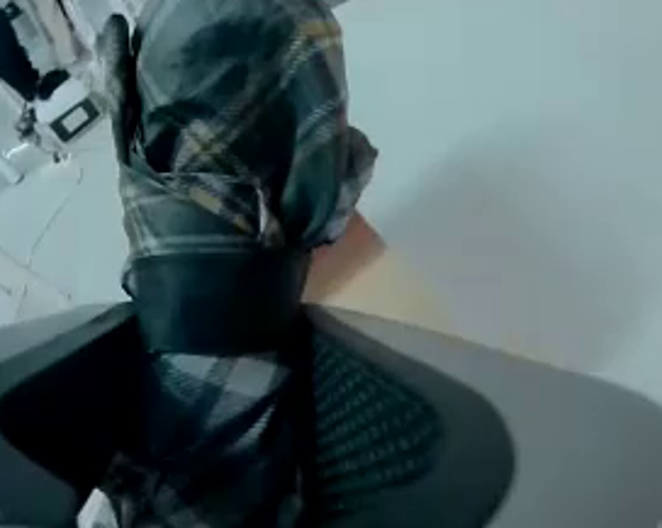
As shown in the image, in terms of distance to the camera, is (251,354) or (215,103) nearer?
(215,103)

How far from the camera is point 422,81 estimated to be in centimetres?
22.8

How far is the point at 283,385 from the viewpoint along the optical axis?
0.11 meters

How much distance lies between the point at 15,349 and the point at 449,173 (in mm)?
201

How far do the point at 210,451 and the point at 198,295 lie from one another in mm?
47

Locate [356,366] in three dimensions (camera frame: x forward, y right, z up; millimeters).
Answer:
(96, 7, -25)

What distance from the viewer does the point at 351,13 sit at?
266 millimetres

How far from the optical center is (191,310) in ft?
0.31

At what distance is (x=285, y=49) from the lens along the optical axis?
3.24 inches

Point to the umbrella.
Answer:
[232,125]

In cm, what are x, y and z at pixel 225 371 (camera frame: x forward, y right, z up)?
(10.2, -2.7, -3.0)

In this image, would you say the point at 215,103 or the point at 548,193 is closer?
the point at 215,103

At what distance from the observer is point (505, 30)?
0.771 feet

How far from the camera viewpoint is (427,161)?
0.20 metres

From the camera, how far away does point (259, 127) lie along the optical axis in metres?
0.09

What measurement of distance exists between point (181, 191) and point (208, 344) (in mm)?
42

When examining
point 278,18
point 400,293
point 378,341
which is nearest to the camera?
point 278,18
